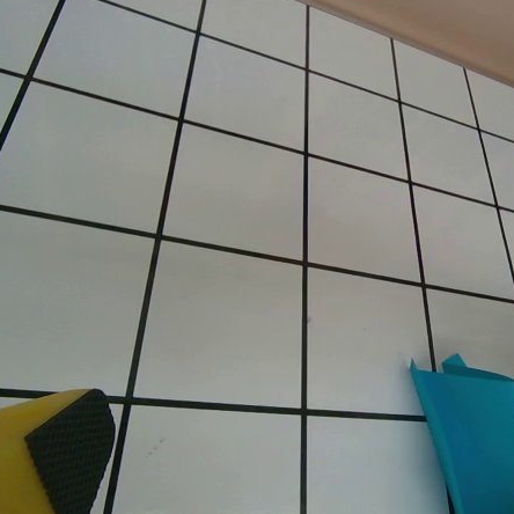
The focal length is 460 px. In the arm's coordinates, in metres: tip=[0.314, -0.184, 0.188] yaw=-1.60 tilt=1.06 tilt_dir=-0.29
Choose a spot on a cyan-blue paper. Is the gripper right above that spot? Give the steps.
Cyan-blue paper: pixel (469, 404)
Going straight down, the gripper lands at: (178, 476)
Gap right in the image ≈ 0.168 m
Gap up in the image ≈ 0.045 m
Image right, in the arm's axes = (cos(yaw), sin(yaw)) = (cos(-1.60), sin(-1.60)) = (-0.029, -1.000)
Image up, in the arm's axes = (-sin(yaw), cos(yaw)) = (1.000, -0.029)
Move = gap right * image right + gap up * image up = 0.168 * (-0.029, -1.000) + 0.045 * (1.000, -0.029) = (0.040, -0.169) m
Target = tip + move = (0.314, -0.184) + (0.040, -0.169) = (0.354, -0.353) m
Distance to move = sqrt(0.040^2 + (-0.169)^2) = 0.174 m
Lined up (within 0.02 m)? 0.174 >= 0.02, so no
